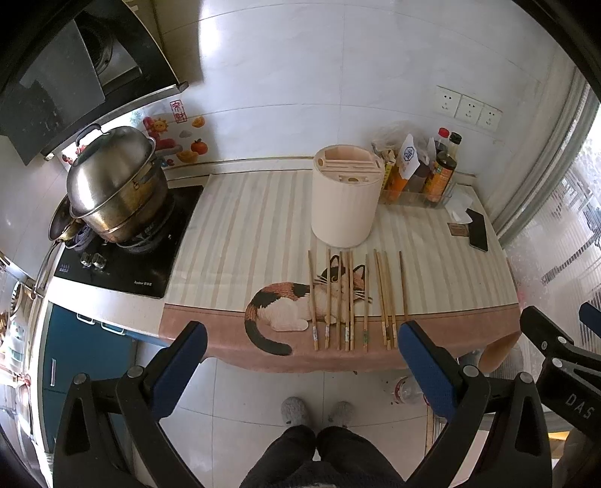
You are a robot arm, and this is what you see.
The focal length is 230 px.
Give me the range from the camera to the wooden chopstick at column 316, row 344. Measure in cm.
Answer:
44.0cm
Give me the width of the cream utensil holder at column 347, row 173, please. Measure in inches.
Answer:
5.4in
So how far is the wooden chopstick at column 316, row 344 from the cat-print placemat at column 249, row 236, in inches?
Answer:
12.7in
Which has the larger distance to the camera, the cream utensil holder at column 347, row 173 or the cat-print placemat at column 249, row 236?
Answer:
The cat-print placemat
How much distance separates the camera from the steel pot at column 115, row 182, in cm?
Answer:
37.7cm
